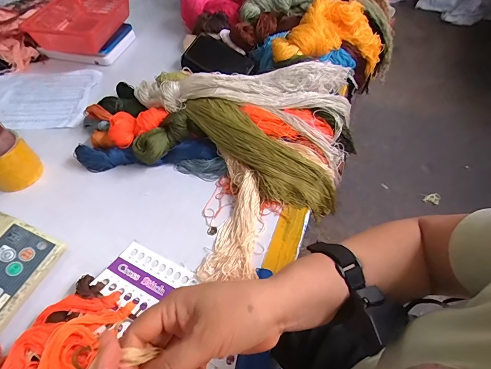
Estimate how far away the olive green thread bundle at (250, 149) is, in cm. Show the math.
Opposite edges: (185, 103), (332, 211)
Real size ≈ 32.0 cm
Size in the image = √((332 - 185)² + (211 - 103)²) = 182 px
Focal length ≈ 310 px
Distance = focal length · real size / size in the image = 310 · 32.0 / 182 = 54.5 cm
